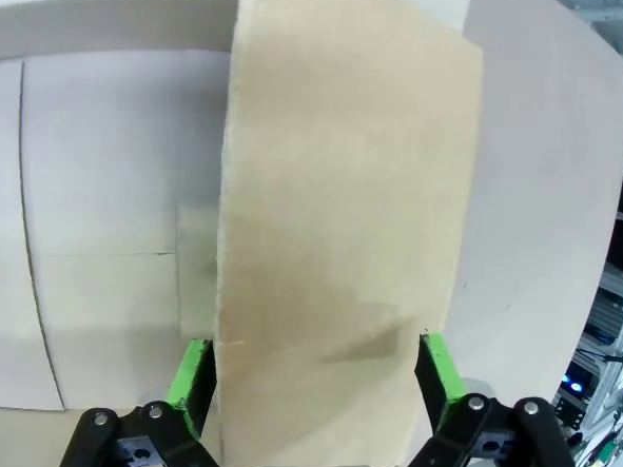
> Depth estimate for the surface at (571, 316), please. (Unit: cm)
42.1cm
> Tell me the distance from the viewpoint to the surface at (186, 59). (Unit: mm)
199mm
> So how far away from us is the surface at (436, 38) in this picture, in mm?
131mm
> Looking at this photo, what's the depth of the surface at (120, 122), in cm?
19.5cm
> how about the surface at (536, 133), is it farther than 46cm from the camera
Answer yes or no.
no
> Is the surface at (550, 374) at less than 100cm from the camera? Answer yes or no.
yes
